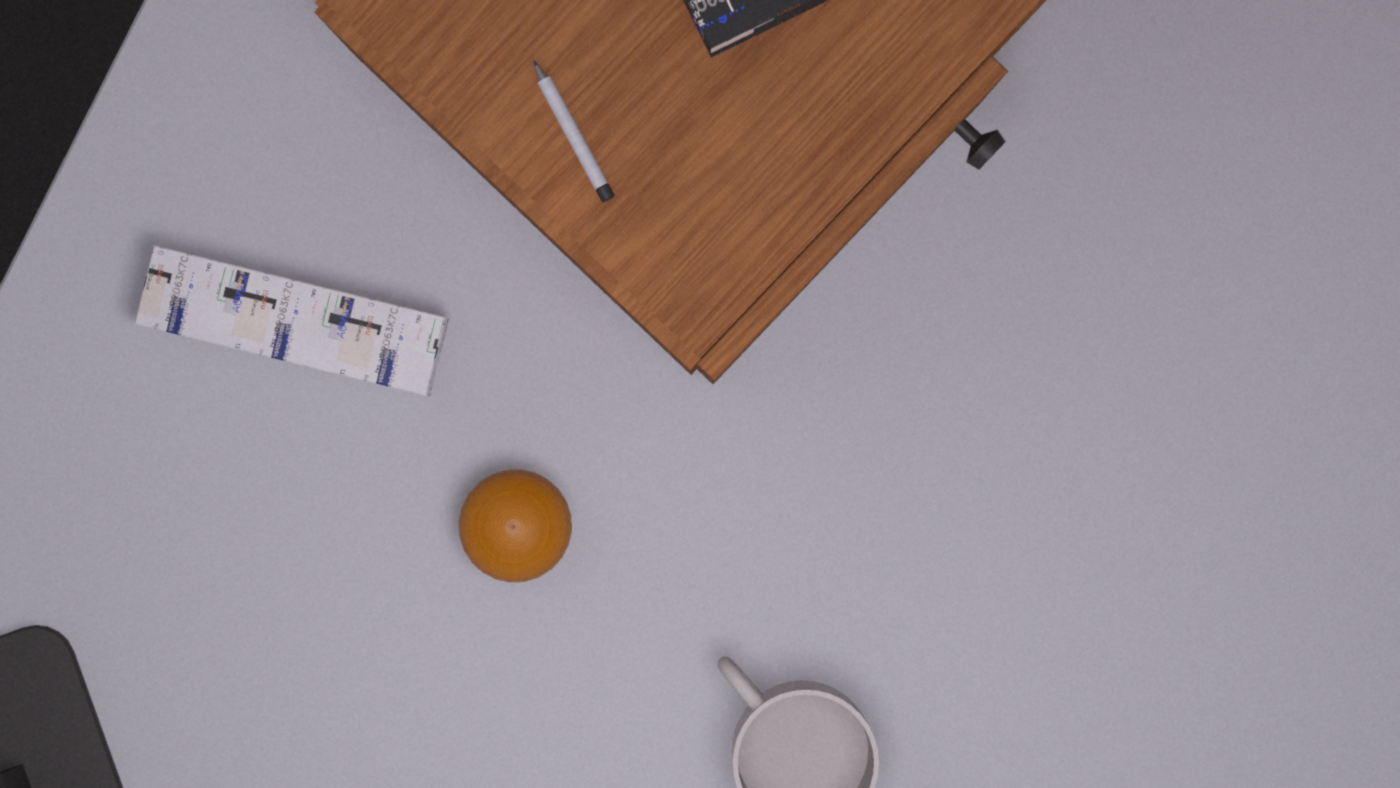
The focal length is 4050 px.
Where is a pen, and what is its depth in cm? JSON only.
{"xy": [573, 135], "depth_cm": 234.4}
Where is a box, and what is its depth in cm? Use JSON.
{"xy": [291, 321], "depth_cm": 258.4}
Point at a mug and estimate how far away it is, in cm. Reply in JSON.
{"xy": [799, 736], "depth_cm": 261.8}
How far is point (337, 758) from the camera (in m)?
2.621
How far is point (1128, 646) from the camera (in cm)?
262.2
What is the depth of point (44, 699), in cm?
261.2
